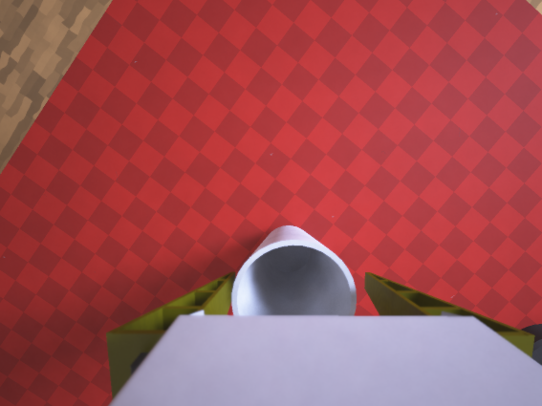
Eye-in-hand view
the spot at (80, 288) depth estimate (inches): 9.6
the cup at (293, 279) depth estimate (inches): 8.4
the spot at (0, 120) depth estimate (inches): 38.0
